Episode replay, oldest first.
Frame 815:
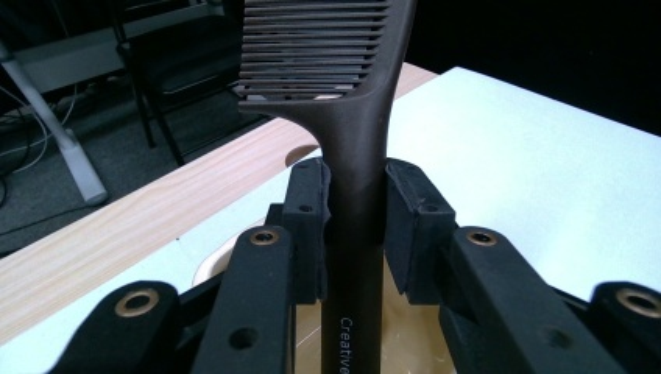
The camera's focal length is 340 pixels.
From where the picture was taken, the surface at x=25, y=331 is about 20.8 cm away.
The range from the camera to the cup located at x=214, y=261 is 11.3 cm.
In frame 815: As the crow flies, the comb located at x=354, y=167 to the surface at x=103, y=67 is 153.3 cm.
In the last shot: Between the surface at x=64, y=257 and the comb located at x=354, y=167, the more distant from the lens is the surface at x=64, y=257.
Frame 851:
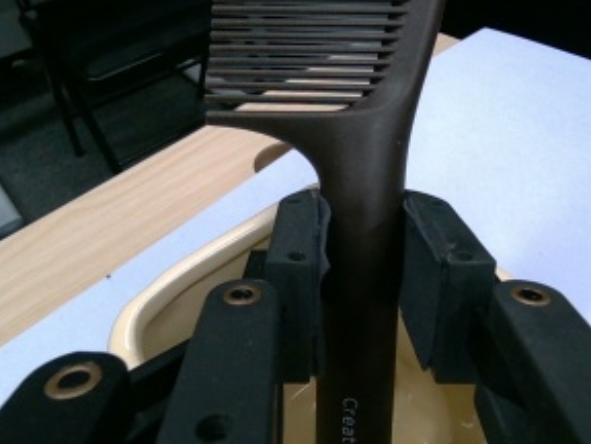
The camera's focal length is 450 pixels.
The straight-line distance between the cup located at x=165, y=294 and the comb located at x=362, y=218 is 5.2 cm.
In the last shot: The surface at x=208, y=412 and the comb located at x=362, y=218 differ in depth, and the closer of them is the surface at x=208, y=412.
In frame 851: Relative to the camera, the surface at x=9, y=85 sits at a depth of 166.5 cm.
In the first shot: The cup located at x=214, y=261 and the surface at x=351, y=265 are 4.7 cm apart.
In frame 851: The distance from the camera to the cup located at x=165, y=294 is 11.1 cm.
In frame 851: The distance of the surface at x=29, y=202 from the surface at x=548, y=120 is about 131.5 cm.
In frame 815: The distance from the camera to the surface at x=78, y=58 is 120.7 cm.
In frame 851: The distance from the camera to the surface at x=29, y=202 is 126.7 cm.
